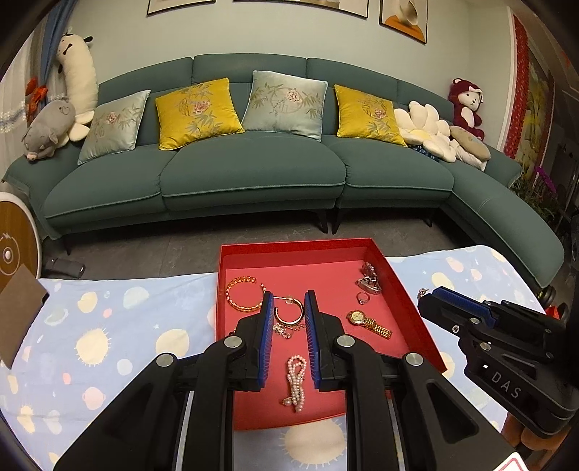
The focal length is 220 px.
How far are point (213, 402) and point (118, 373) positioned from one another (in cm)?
26.0

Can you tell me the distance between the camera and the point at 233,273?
1.087ft

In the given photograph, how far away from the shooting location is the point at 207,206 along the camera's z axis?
2.552ft

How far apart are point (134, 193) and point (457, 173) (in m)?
1.570

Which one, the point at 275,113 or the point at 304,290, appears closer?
the point at 304,290

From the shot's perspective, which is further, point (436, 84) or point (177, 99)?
point (436, 84)

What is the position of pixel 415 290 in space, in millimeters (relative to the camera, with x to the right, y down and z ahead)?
(208, 79, 329)

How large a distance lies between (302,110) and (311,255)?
0.939 metres

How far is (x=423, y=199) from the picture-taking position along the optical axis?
962 mm

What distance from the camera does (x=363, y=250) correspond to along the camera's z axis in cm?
36.4

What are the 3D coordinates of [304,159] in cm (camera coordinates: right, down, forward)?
(5.3, -32.1, 81.5)

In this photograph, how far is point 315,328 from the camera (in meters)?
0.085

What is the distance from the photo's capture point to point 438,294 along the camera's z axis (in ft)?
0.466

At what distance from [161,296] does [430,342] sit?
1.193ft

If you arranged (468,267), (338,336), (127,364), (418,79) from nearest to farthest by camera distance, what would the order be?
(338,336)
(127,364)
(468,267)
(418,79)

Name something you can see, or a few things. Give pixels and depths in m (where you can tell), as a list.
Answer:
- orange bead bangle (242,293)
- blue spotted tablecloth (109,325): 0.227 m
- gold watch (368,322): 0.275 m
- pearl strand (296,379)
- green sofa (253,170): 0.751 m
- red tray (289,250): 0.336 m

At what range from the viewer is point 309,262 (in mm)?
358

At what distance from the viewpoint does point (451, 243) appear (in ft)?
3.635
